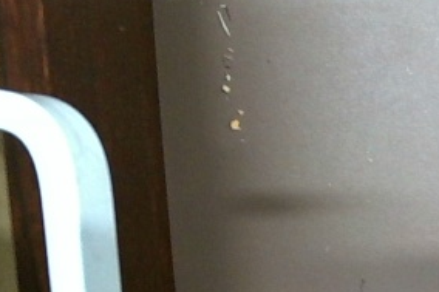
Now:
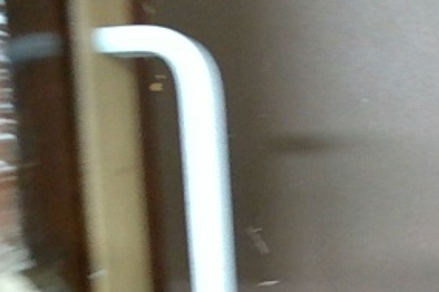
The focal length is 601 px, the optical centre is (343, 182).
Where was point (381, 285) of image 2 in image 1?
out of view
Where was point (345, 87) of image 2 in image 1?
out of view
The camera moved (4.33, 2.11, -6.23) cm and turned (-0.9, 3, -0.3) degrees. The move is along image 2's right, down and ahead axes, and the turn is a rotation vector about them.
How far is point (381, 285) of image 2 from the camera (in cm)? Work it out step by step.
In image 1: out of view, so can't triangulate
Estimated depth ≈ 31.3 cm
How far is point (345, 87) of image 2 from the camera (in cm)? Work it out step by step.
In image 1: out of view, so can't triangulate
Estimated depth ≈ 30.6 cm
